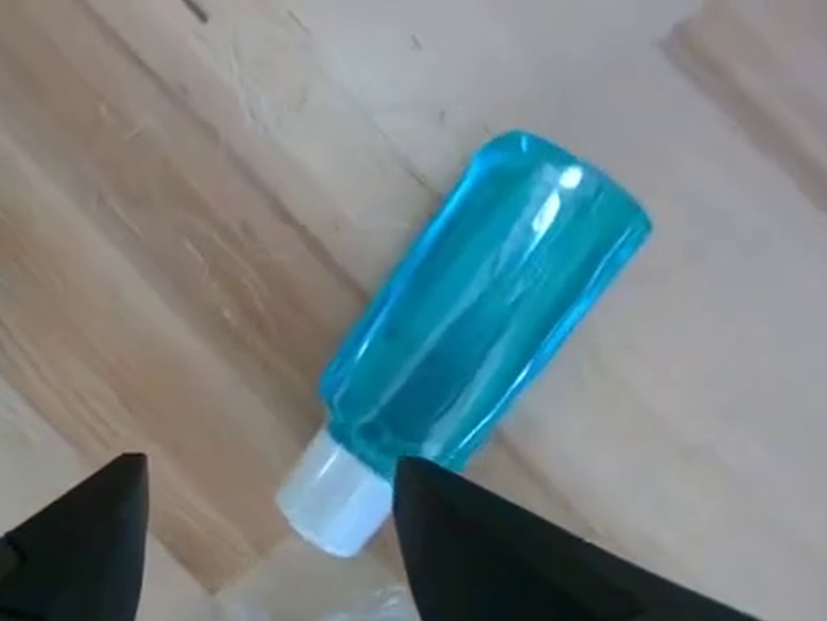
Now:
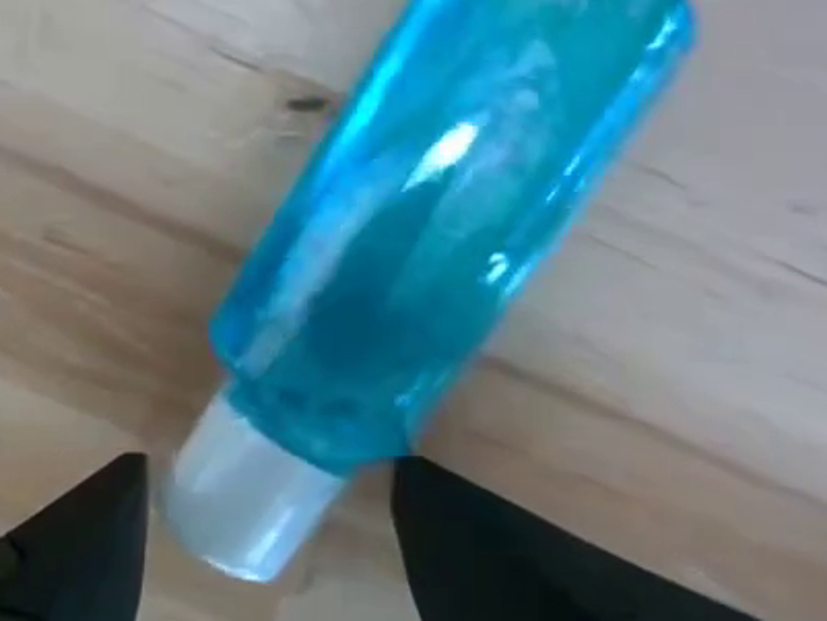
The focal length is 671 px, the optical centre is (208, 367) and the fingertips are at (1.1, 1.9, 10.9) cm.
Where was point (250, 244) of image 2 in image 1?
[369, 289]
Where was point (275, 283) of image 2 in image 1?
[364, 340]
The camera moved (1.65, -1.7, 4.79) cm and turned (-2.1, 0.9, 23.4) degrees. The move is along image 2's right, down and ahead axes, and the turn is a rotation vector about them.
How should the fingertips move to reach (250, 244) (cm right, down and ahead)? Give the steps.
In image 1: (369, 289)
Lens distortion: small
Without the rotation = (369, 289) rotated by (2.1, -0.9, -23.4) degrees = (310, 209)
Parallax in x = 310 - 250 = 60 px
Pixels from centre = 310 - 208 = 102 px
Depth = (focal length * move right - pixels from centre * move ahead) / parallax = (671 * 1.65 - 102 * 4.79) / 60 = (1107.15 - 488.58) / 60 = 618.57 / 60 = 10.3 cm
Right of the camera = (x - centre x) * depth / focal length = (250 - 208) * 10.3 / 671 = 0.6 cm
Down from the camera = (y - centre y) * depth / focal length = (244 - 367) * 10.3 / 671 = -1.9 cm
From the fingertips = (right, down, depth) - fingertips = (0.6, -1.9, 10.3) - (1.1, 1.9, 10.9) = (-0.5, -3.8, -0.6) cm
Between the fingers? no
